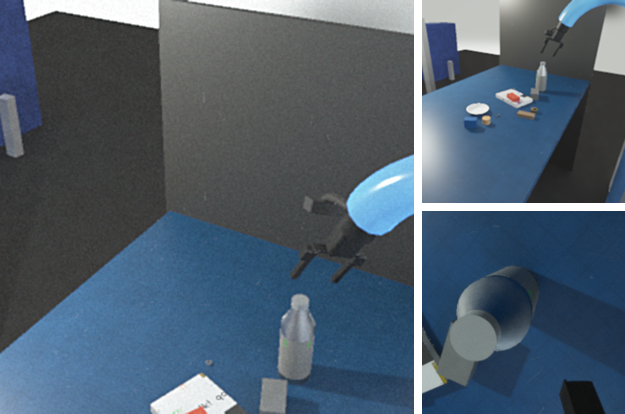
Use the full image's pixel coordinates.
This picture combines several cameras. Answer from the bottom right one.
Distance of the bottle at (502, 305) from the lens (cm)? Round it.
18 centimetres
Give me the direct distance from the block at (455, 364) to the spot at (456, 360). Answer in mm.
6 millimetres
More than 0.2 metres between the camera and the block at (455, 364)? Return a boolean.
true
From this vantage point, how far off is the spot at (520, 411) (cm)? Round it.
37 centimetres
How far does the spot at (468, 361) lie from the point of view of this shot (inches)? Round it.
13 inches
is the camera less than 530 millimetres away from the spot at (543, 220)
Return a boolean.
true
